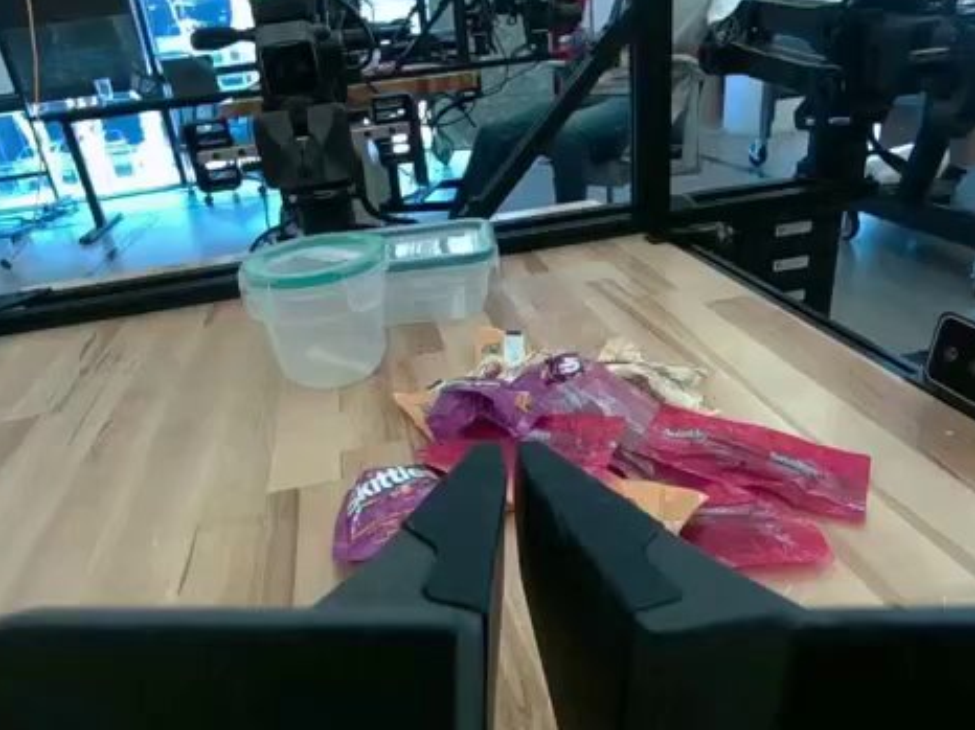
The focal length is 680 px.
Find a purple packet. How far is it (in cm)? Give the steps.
Position in the image: (390, 490)
Edge pixels: (333, 557), (412, 465)
Apparent span = sqrt((412 - 333)^2 + (557 - 465)^2) = 121 px
True span ≈ 5.9 cm
Depth = focal length * true span / apparent span = 680 * 5.9 / 121 = 33.2 cm
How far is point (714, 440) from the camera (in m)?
0.311
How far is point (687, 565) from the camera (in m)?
0.065
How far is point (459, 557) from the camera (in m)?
0.067
